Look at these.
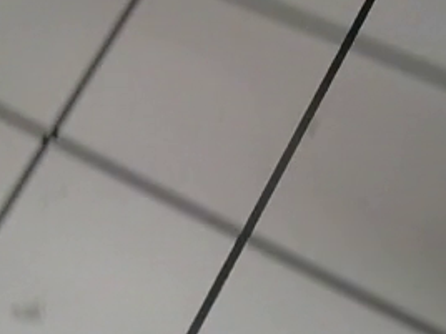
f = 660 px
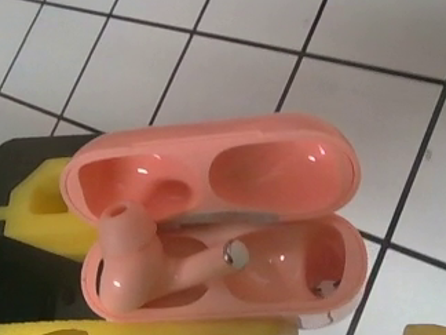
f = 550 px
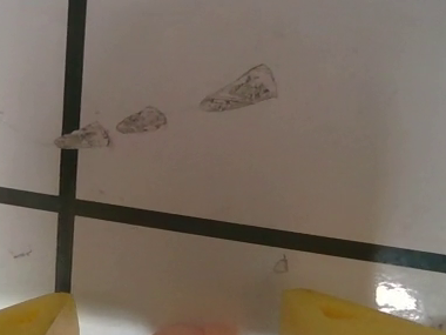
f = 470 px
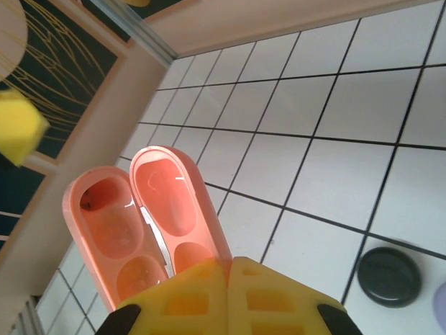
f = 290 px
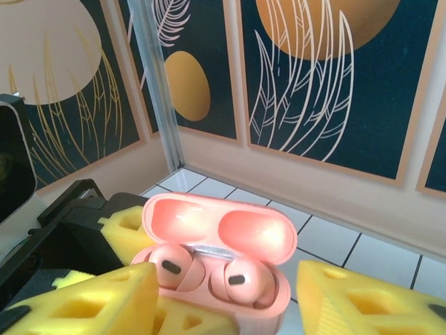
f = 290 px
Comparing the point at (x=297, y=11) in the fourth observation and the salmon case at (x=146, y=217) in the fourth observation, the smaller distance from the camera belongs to the salmon case at (x=146, y=217) in the fourth observation.
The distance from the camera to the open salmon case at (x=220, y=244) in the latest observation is 110 mm.
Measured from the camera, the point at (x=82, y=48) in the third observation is 91 mm away.
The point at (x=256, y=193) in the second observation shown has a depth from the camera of 111 mm.
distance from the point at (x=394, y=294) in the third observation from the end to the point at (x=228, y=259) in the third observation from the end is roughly 35 mm
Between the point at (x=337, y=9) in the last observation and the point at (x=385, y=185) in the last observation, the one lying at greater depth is the point at (x=385, y=185) in the last observation.
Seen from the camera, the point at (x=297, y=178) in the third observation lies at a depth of 97 mm.
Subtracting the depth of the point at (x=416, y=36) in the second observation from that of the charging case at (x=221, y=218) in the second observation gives -218 mm.
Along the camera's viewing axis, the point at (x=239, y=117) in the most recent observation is 668 mm out.
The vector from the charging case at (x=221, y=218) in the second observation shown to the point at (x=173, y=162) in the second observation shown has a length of 16 mm.
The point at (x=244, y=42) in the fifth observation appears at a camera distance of 566 mm.
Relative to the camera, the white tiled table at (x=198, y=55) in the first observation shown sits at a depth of 302 mm.
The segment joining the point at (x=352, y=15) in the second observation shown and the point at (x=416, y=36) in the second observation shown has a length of 47 mm.
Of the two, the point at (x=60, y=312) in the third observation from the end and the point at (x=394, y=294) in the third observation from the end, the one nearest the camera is the point at (x=60, y=312) in the third observation from the end.
